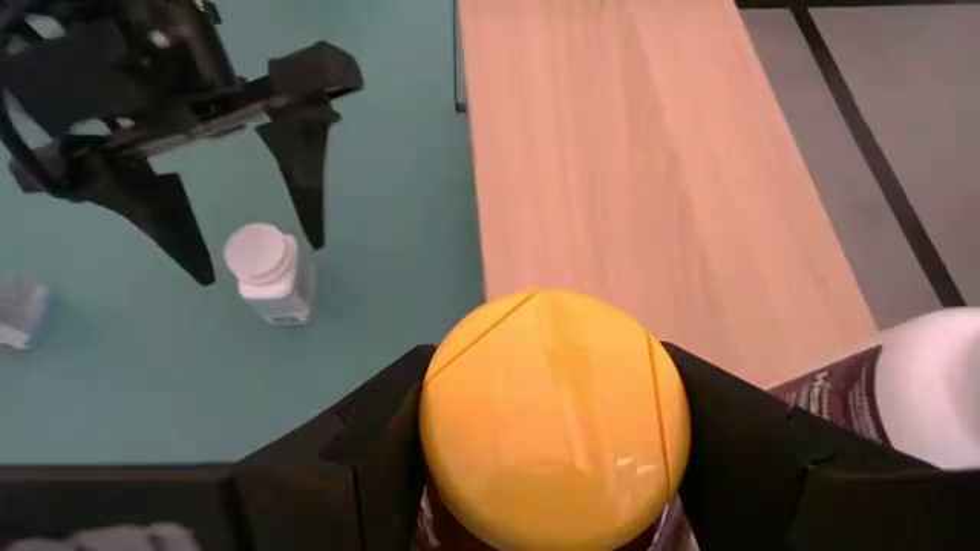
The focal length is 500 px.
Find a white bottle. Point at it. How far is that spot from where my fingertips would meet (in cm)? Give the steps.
Where the fingertips would meet: at (541, 362), depth ≈ 10.9 cm
White bottle: at (270, 268), depth ≈ 31.8 cm
Ahead = object depth - fingertip depth = 31.8 - 10.9 = 20.9 cm
Right of the fingertips ≈ -15.4 cm
Down from the fingertips ≈ -2.4 cm
Total distance = sqrt(ahead^2 + right^2 + down^2) = sqrt(20.9^2 + (-15.4)^2 + (-2.4)^2) = 26.1 cm
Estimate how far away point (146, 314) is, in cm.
38.7
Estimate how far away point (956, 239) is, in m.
1.467
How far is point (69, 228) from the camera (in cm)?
41.5
